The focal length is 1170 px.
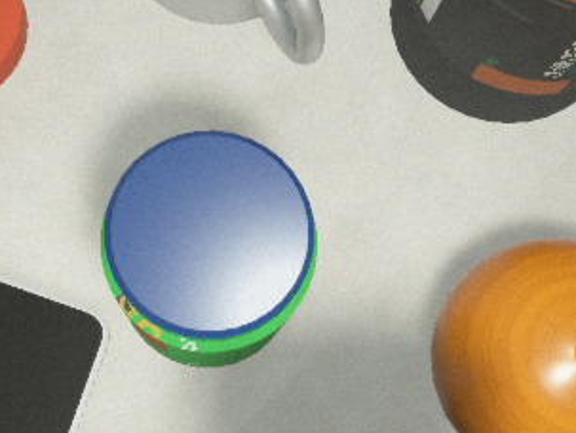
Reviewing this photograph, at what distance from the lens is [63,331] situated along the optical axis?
42.4 cm

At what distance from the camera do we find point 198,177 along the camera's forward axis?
0.327 m

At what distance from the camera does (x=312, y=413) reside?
0.434 metres

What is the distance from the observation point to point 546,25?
0.356 metres
